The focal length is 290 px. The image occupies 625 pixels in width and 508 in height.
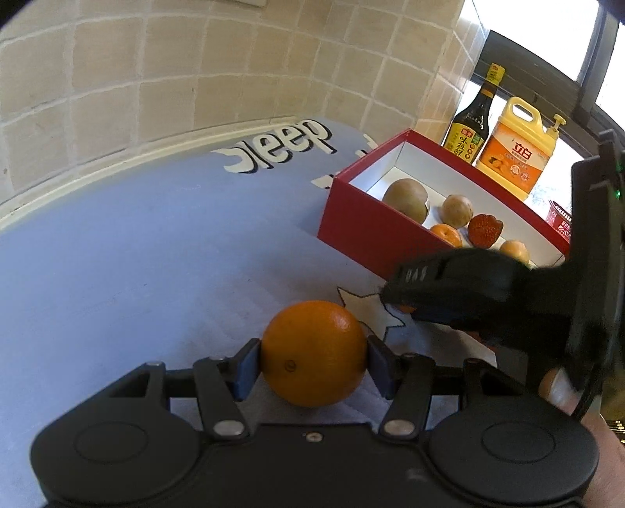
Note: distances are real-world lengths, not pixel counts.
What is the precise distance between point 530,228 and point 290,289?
358 millimetres

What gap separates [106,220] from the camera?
200 mm

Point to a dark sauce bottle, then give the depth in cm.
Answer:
(471,125), 49.8 cm

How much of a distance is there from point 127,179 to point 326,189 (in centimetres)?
22.8

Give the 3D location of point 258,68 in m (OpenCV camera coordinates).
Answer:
(-0.075, -0.276, 0.320)

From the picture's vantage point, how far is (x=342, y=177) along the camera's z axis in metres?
0.23

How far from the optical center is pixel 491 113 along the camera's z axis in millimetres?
483

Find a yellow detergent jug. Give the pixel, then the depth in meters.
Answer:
(512,152), 0.477 meters

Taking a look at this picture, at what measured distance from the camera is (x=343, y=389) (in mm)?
125

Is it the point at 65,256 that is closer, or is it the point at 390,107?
the point at 65,256

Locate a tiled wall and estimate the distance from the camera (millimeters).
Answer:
(195, 70), 249 millimeters

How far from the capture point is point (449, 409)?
0.547 feet

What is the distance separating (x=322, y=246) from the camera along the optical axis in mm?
262

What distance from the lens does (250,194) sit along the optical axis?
0.933 feet

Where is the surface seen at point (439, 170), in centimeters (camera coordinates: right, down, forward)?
(18.1, -14.2, 36.8)

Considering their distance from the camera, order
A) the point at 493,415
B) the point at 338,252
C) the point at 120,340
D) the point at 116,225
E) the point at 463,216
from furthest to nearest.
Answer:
the point at 463,216, the point at 338,252, the point at 116,225, the point at 120,340, the point at 493,415

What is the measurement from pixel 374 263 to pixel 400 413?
193 mm

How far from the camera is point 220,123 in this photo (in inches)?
13.23

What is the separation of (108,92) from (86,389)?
25.7cm

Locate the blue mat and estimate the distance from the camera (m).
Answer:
[136, 254], 0.190 m

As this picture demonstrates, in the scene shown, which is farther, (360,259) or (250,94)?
(250,94)
